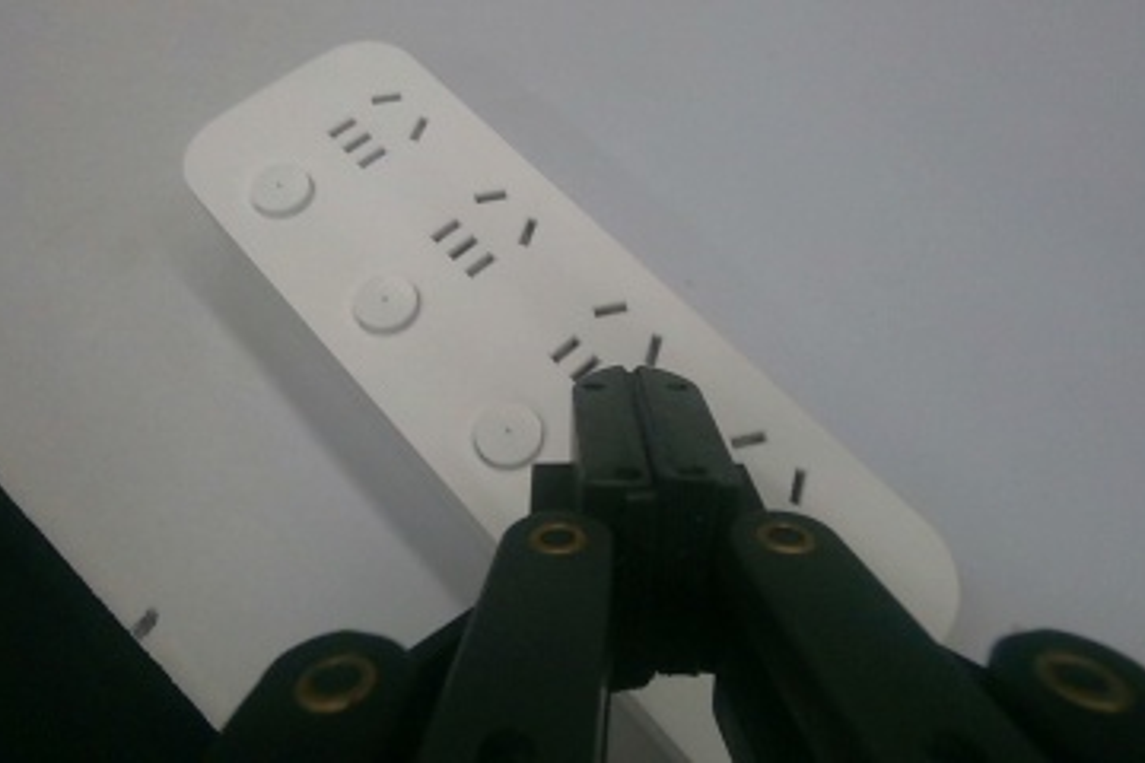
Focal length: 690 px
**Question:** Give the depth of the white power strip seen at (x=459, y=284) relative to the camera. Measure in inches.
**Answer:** Roughly 6.3 inches.

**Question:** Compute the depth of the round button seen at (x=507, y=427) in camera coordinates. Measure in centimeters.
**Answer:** Around 14.5 centimeters.

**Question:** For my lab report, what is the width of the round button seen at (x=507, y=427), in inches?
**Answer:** Something like 0.5 inches.

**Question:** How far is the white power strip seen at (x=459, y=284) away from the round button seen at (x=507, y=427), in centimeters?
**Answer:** My estimate is 3.7 centimeters.

